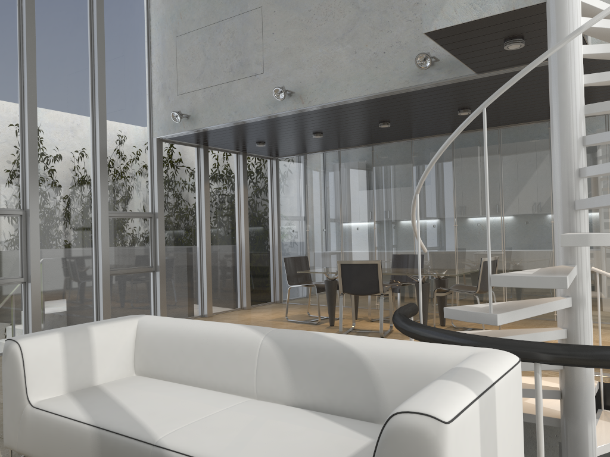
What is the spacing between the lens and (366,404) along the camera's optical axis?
241 cm

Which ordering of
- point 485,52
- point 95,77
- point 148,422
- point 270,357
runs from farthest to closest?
1. point 95,77
2. point 485,52
3. point 270,357
4. point 148,422

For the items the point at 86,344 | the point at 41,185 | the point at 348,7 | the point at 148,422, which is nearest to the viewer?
the point at 148,422

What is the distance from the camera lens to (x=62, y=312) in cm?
643

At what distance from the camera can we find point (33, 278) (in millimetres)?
6038

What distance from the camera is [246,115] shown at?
21.5 ft

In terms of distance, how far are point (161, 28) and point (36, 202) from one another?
3.07m

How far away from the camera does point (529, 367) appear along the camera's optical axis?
3.31m

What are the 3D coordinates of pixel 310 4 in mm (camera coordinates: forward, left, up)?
(5998, -57, 2546)

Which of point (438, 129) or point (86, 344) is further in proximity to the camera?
point (438, 129)

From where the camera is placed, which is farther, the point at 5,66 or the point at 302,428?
the point at 5,66

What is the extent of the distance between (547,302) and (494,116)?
14.1 feet

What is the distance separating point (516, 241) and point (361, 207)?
8.19 feet

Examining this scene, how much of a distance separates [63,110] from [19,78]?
596 mm

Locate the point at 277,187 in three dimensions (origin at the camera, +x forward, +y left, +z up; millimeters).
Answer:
(9793, 513, 767)

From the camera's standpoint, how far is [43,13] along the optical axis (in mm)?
6348

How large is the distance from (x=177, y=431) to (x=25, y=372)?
1090mm

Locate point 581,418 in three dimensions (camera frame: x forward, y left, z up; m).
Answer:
(3.26, -1.71, -1.17)

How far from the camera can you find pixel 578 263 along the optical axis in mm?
3270

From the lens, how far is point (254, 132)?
7.41 meters

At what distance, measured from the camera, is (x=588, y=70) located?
491cm

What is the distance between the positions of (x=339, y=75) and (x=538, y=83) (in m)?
2.04
